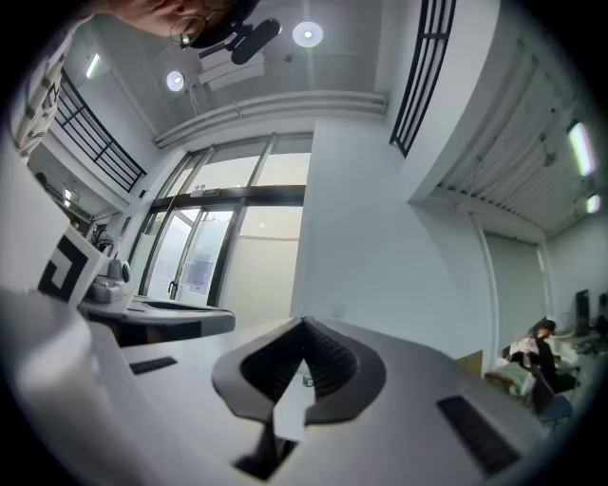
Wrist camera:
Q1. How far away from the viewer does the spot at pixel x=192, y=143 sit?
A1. 270 centimeters.

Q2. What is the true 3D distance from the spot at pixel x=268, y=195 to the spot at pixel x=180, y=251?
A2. 155 centimeters.

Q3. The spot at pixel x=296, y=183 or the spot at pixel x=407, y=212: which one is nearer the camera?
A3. The spot at pixel x=407, y=212.

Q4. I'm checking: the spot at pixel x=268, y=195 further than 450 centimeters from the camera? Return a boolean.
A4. False

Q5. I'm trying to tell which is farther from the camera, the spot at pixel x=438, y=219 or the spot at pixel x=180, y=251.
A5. The spot at pixel x=180, y=251.

